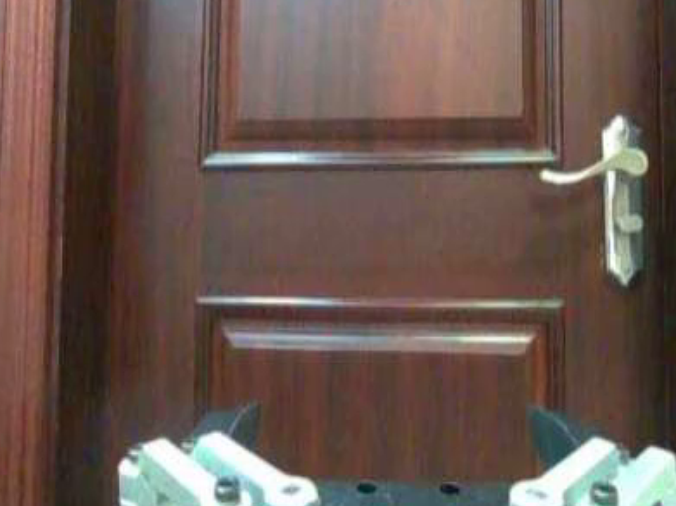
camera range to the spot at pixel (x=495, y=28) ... 68.2 cm
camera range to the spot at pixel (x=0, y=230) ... 63.2 cm
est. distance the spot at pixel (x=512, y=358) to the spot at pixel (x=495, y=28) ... 30.5 cm
